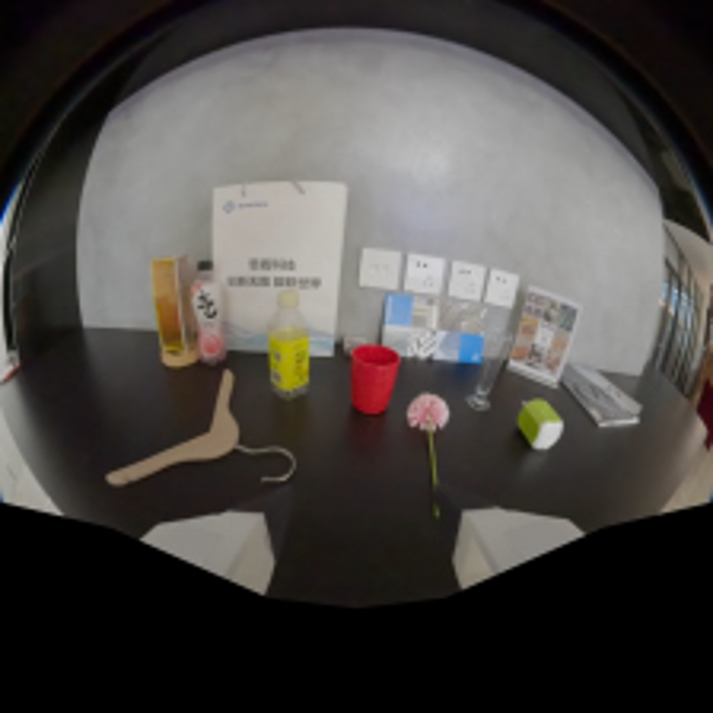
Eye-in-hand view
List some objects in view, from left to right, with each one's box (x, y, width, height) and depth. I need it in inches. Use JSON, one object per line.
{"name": "wooden clothes hanger", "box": [105, 369, 191, 118], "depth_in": 13.3}
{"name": "pink drink bottle", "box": [191, 261, 35, 105], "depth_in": 17.8}
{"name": "white paper bag", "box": [213, 181, 134, 175], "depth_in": 18.2}
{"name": "yellow drink bottle", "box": [267, 290, 42, 108], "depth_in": 15.6}
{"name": "red plastic cup", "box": [350, 344, 51, 70], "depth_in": 15.2}
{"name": "blue and white box", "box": [382, 293, 102, 70], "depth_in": 24.2}
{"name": "pink flower", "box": [407, 395, 42, 38], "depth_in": 15.8}
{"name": "clear glass vase", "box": [465, 334, 47, 77], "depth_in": 16.2}
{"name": "green and white container", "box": [519, 398, 44, 51], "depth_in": 13.7}

